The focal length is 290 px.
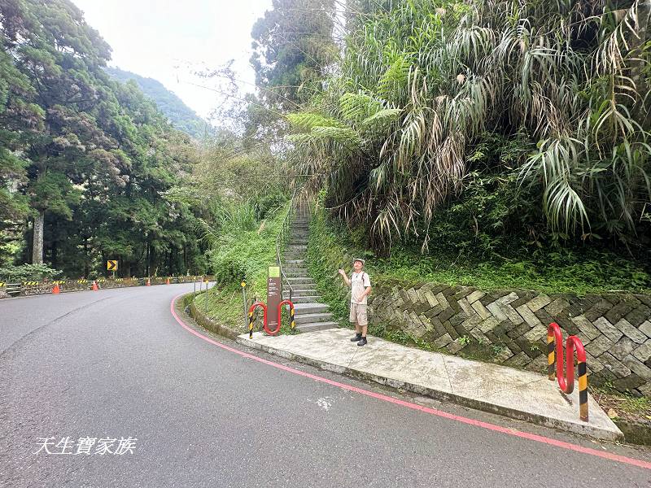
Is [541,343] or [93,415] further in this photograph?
[541,343]

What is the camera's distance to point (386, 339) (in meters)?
5.58

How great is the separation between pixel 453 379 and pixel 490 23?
6221 millimetres

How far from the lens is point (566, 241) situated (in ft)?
15.5

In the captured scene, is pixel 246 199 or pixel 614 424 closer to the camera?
pixel 614 424

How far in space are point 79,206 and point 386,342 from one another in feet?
91.2

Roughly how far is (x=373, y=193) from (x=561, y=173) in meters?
3.37

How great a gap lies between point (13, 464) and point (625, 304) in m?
6.24

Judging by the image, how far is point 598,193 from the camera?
13.5ft

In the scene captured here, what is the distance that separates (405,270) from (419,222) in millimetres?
1033

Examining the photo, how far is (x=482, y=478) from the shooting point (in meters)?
2.16

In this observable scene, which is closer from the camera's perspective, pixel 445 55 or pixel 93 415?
pixel 93 415

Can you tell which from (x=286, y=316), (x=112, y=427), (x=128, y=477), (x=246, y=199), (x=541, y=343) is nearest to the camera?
(x=128, y=477)

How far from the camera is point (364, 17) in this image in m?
7.65

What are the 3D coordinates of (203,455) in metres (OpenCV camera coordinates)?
(-0.98, 1.70, 2.35)

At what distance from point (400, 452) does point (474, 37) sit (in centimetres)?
630

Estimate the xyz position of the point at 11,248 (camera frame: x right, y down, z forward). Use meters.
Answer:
(-25.77, 0.37, 24.03)

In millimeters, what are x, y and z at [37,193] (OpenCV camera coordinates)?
(-18116, -3203, 18422)

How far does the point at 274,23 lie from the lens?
12922mm

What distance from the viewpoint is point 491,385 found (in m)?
3.56

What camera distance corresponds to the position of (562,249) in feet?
15.2

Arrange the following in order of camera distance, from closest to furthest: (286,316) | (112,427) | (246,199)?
(112,427) < (286,316) < (246,199)

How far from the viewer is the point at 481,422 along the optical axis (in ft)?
9.71
